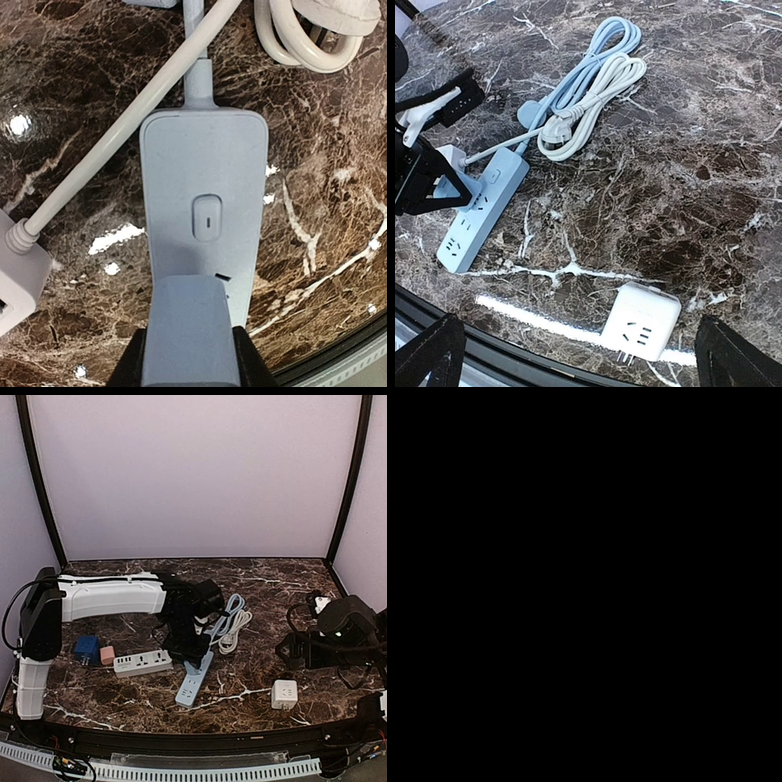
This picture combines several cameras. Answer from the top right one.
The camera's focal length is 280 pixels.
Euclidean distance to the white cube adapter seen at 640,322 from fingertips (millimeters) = 141
